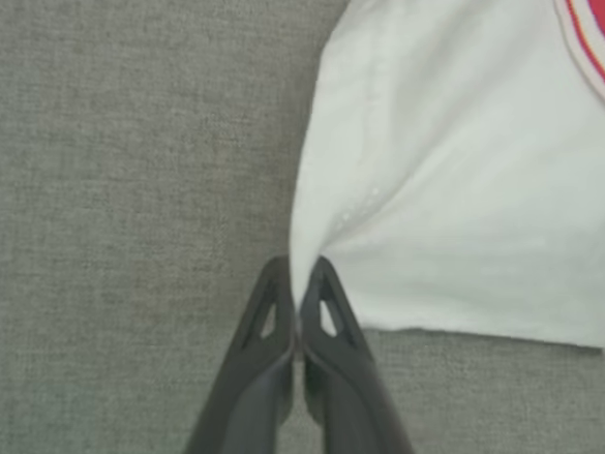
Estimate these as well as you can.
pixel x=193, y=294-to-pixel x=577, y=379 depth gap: 23 mm.
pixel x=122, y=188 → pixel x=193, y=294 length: 37 mm.
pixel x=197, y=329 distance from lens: 142 mm.
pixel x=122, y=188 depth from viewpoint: 145 mm.
